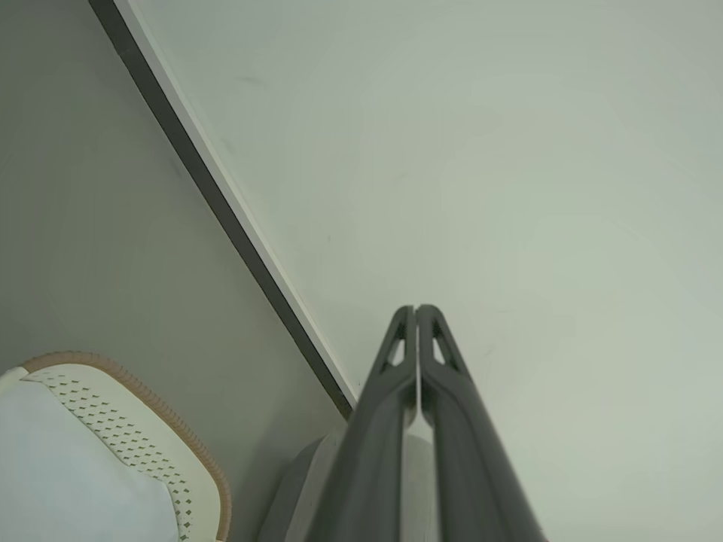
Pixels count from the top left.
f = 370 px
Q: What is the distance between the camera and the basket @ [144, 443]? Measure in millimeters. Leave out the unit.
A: 435
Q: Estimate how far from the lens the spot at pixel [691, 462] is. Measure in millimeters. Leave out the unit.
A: 805
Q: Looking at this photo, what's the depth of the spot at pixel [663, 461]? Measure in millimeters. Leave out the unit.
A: 826
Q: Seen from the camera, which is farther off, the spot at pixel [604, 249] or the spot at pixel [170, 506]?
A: spot at pixel [604, 249]
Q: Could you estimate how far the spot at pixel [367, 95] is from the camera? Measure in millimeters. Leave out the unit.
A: 574
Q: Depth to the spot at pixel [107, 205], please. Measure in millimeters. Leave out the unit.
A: 563
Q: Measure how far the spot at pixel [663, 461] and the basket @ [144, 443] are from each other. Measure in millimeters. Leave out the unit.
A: 1142
